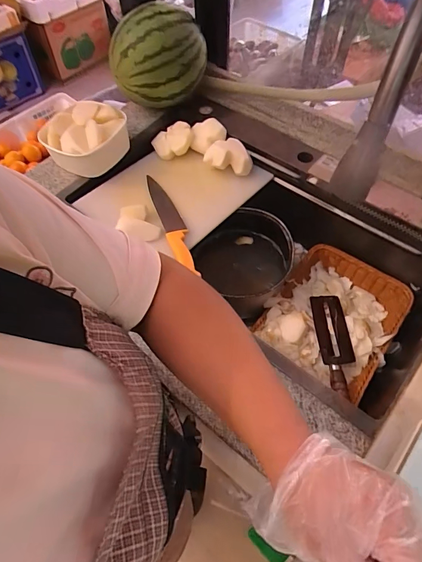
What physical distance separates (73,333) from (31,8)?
1.958 meters

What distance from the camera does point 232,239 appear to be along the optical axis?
93.9 cm

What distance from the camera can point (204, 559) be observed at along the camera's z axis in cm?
118.7

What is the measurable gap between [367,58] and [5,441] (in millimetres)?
2430

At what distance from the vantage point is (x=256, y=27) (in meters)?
1.712

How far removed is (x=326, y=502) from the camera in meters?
0.224

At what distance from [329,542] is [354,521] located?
0.068 feet

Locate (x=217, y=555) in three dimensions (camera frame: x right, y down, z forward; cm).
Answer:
(2.0, 87.1, 118.8)

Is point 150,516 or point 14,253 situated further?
point 150,516

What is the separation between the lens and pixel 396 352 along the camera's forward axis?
0.821 metres

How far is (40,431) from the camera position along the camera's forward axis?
21.5 centimetres

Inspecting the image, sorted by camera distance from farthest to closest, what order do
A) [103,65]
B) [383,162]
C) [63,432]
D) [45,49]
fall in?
1. [103,65]
2. [45,49]
3. [383,162]
4. [63,432]

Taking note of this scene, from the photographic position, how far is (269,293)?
2.713ft

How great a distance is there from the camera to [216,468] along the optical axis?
1293 mm

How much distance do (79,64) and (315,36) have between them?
121.9 cm

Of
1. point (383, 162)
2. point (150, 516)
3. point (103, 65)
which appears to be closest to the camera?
point (150, 516)

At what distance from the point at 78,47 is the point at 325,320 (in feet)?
6.345

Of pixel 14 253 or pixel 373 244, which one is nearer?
pixel 14 253

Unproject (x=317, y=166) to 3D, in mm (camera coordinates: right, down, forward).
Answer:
(242, -261, 853)

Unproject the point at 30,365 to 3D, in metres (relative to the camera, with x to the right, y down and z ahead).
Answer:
(-0.107, 0.050, 0.221)

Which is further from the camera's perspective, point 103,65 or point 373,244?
point 103,65

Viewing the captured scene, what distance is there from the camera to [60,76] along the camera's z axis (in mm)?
2020

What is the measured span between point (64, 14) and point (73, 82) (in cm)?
40.3
